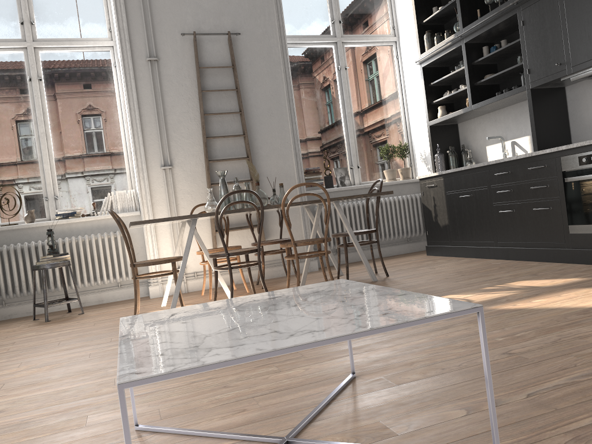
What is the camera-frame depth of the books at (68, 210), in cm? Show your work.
Opposite edges: (56, 210), (84, 209)
Real size parallel to the image plane ≈ 30.6 cm
Apparent size = √((84 − 56)² + (210 − 209)²) = 28 px
Focal length ≈ 510 px
Distance from the camera = focal length × real size ÷ apparent size = 510 × 30.6 ÷ 28 = 557.4 cm
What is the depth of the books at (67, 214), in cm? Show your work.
Opposite edges: (56, 215), (80, 213)
Real size parallel to the image plane ≈ 25.7 cm
Apparent size = √((80 − 56)² + (215 − 213)²) = 24 px
Distance from the camera = focal length × real size ÷ apparent size = 510 × 25.7 ÷ 24 = 546.1 cm
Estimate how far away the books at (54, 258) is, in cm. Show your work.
Opposite edges: (39, 259), (70, 257)
Real size parallel to the image plane ≈ 29.8 cm
Apparent size = √((70 − 39)² + (259 − 257)²) = 31 px
Distance from the camera = focal length × real size ÷ apparent size = 510 × 29.8 ÷ 31 = 490.3 cm
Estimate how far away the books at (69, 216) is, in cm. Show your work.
Opposite edges: (55, 216), (80, 214)
Real size parallel to the image plane ≈ 26.9 cm
Apparent size = √((80 − 55)² + (216 − 214)²) = 25 px
Distance from the camera = focal length × real size ÷ apparent size = 510 × 26.9 ÷ 25 = 548.8 cm
